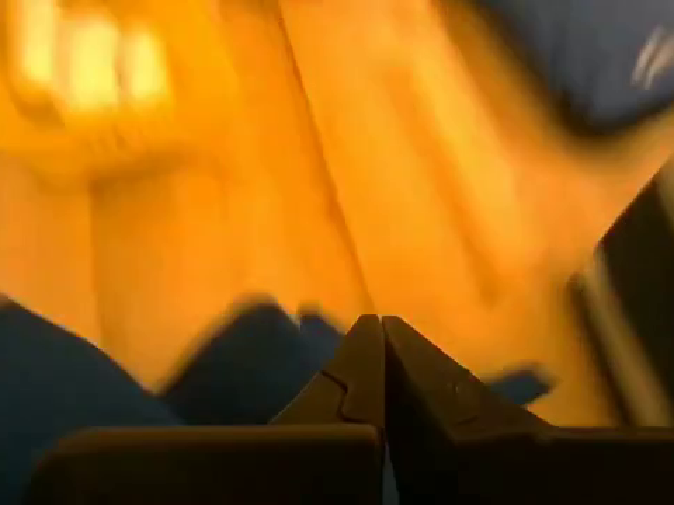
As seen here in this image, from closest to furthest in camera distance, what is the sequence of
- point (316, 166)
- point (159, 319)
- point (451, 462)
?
point (451, 462), point (159, 319), point (316, 166)

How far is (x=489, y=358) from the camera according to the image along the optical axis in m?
0.266

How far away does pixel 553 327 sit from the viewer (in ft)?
0.939

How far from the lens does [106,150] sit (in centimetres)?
24.4

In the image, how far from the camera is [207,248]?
0.840ft

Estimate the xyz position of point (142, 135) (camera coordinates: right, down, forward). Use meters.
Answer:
(-0.105, -0.063, 0.246)

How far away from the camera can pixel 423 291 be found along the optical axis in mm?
276

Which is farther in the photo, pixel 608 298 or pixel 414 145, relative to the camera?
pixel 414 145

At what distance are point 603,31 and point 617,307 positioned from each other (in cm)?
23.2

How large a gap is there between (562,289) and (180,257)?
0.243 metres

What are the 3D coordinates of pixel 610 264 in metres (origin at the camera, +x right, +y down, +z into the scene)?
(0.152, 0.007, 0.250)

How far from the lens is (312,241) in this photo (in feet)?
0.899

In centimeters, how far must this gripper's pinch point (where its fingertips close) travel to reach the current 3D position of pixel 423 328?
16.3

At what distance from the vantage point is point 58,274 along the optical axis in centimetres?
23.1

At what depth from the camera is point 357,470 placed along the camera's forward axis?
3.5cm

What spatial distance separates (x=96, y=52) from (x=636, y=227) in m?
0.302

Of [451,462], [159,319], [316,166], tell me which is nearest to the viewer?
[451,462]

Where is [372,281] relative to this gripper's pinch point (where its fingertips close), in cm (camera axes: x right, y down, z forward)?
(1.0, -0.2, 16.2)

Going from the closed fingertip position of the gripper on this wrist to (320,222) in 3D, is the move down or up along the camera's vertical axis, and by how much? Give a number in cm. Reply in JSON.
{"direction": "up", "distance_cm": 3.8}

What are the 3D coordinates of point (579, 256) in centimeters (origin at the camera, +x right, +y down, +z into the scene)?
(17.0, 0.3, 31.7)

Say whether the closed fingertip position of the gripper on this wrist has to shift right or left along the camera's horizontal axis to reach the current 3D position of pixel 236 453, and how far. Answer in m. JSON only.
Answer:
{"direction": "left", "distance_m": 0.019}

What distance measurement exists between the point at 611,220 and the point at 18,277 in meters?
0.384

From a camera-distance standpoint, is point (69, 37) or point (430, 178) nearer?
point (69, 37)

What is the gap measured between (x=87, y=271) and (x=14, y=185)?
0.217 feet

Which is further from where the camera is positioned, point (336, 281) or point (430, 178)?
point (430, 178)

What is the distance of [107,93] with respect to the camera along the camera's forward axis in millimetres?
238

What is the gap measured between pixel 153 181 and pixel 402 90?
0.199 metres
